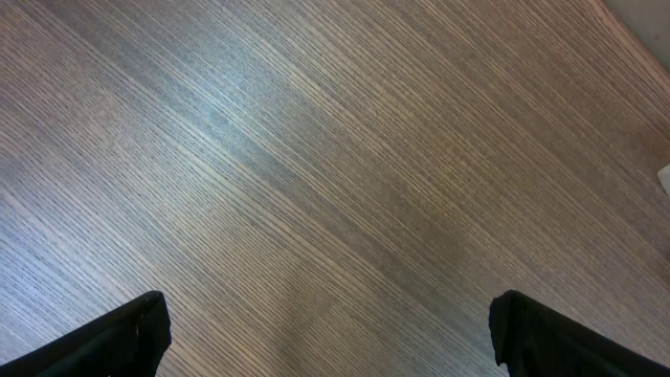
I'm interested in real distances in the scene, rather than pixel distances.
The estimated distance from point x=257, y=75 to point x=459, y=17 is 14 cm.
Point x=464, y=116 has a depth from the camera of 23 cm.
The camera's distance to point x=257, y=75 comes out to 22 cm.
